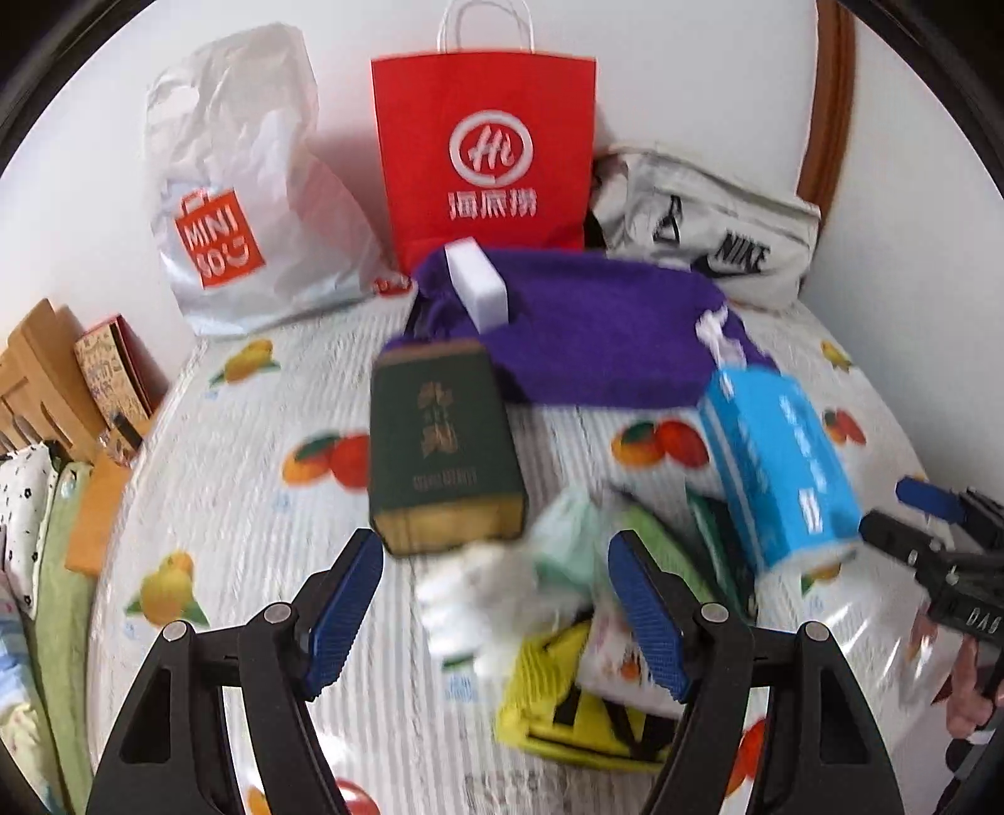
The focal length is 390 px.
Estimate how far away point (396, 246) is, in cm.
39.7
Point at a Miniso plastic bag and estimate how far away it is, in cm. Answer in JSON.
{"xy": [238, 189], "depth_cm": 22.3}
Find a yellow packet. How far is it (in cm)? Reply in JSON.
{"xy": [565, 709], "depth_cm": 14.4}
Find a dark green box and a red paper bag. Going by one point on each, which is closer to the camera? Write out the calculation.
Dark green box: at (439, 446), depth ≈ 19.7 cm
Red paper bag: at (489, 145), depth ≈ 31.3 cm
Compare the depths: 19.7 < 31.3
Closer to the camera: dark green box
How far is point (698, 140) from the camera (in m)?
0.40
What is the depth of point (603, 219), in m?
0.41
